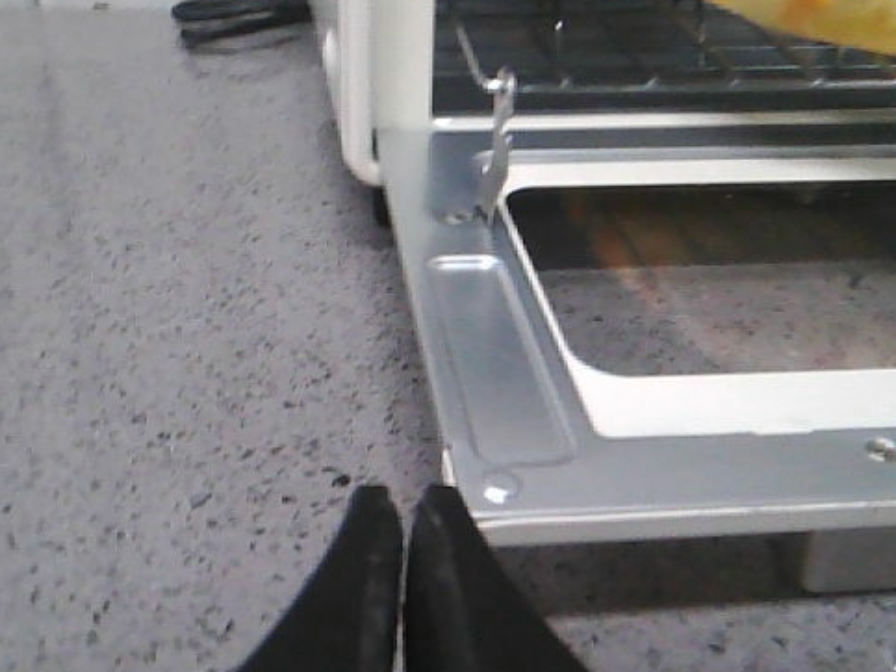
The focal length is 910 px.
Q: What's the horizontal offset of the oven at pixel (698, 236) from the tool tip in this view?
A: 10.4 centimeters to the right
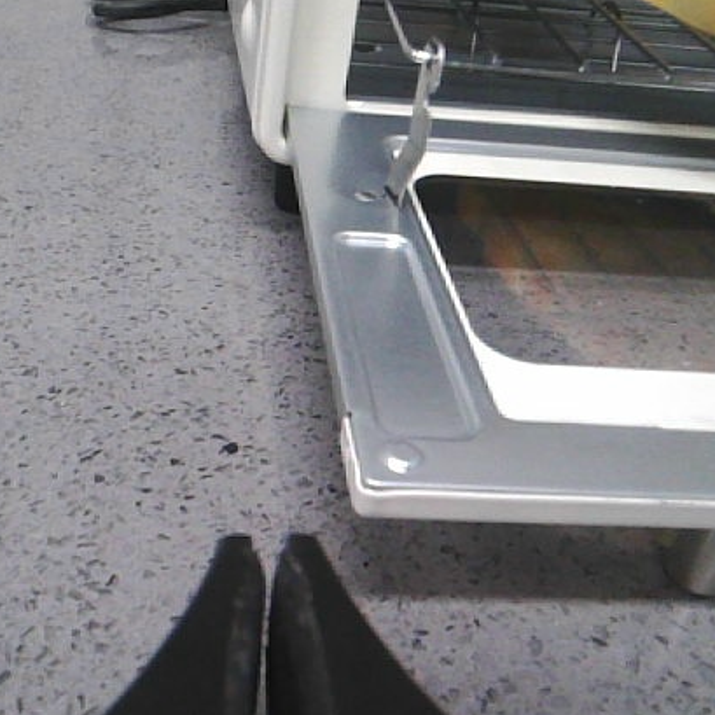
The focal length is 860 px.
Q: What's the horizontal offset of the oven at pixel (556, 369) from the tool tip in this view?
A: 6.1 centimeters to the right
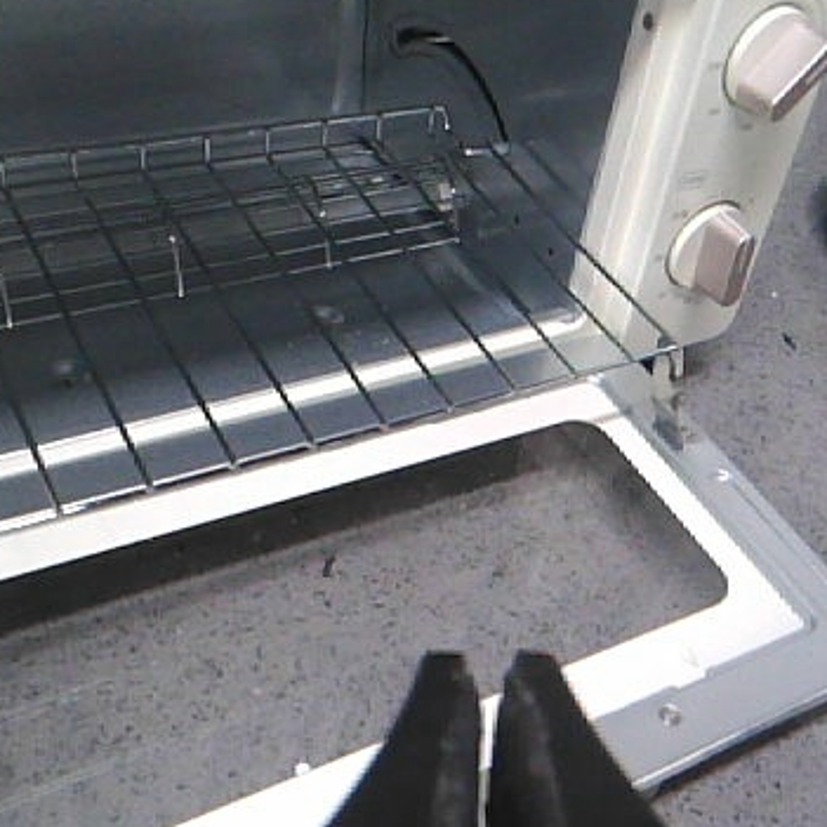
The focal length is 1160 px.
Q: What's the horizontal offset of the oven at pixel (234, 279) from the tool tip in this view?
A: 9.5 centimeters to the left
